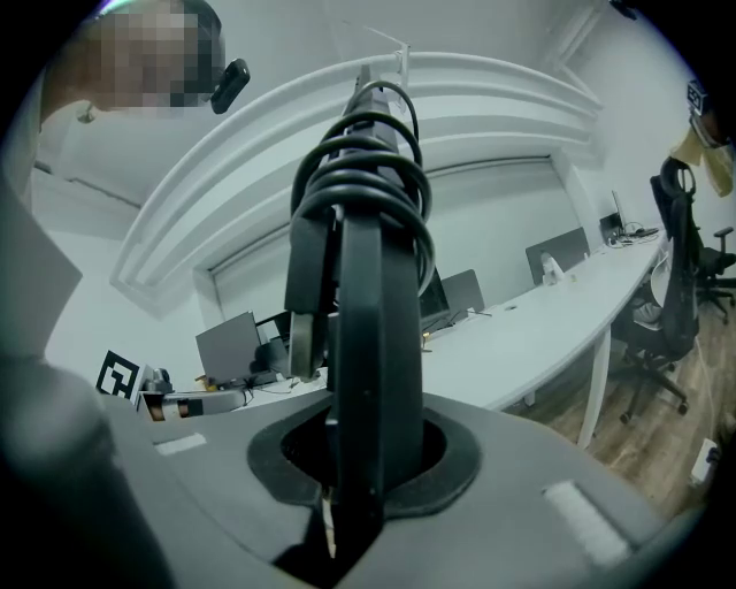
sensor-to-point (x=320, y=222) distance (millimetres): 78
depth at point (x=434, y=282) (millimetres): 738
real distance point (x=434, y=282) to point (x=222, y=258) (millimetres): 1578
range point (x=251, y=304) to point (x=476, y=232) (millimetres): 1813
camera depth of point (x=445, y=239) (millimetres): 1135
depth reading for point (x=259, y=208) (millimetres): 1007
